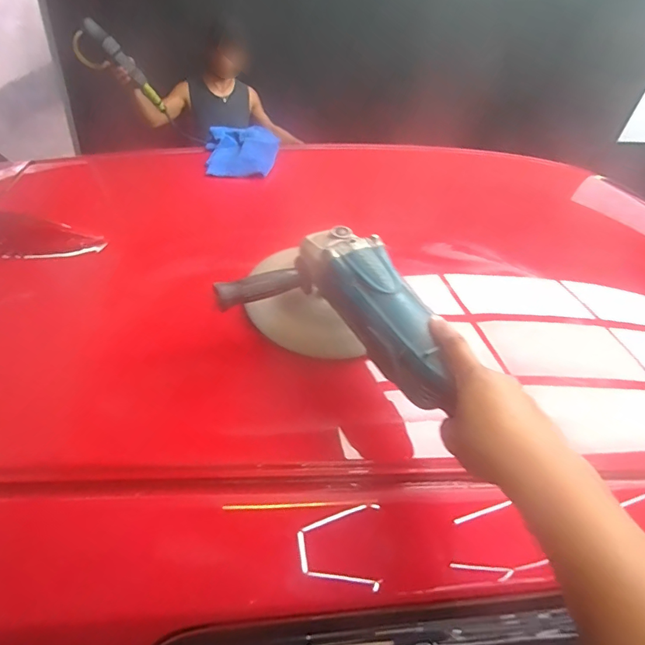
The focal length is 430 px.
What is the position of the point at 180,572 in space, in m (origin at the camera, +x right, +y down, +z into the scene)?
(-0.144, 0.252, 0.434)

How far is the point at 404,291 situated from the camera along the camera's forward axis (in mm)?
485

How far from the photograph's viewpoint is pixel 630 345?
2.139 m

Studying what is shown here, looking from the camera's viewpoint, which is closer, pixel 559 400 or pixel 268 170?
pixel 268 170

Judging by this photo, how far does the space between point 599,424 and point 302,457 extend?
1.312m

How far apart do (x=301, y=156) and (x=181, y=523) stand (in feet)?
3.089

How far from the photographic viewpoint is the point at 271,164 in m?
0.975

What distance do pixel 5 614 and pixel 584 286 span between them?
2737mm

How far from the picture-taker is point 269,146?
3.304ft

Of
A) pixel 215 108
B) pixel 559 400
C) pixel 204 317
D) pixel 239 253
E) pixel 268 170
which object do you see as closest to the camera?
pixel 204 317

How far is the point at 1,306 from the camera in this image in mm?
599

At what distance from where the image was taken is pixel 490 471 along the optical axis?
14.13 inches

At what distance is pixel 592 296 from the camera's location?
8.000 ft

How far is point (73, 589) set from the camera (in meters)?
0.427

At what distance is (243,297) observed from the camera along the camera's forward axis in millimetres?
509

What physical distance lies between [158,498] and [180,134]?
2.040m

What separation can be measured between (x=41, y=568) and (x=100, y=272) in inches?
16.10

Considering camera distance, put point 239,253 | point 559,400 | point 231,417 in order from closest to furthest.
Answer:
1. point 231,417
2. point 239,253
3. point 559,400

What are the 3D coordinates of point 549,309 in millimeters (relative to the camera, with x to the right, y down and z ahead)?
(1168, -70, 2298)

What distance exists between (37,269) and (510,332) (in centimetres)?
164.6

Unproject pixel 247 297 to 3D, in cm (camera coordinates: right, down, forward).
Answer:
(-9.0, -3.1, 51.1)

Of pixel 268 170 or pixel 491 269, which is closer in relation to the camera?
pixel 491 269

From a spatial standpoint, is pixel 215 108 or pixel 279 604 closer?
pixel 279 604
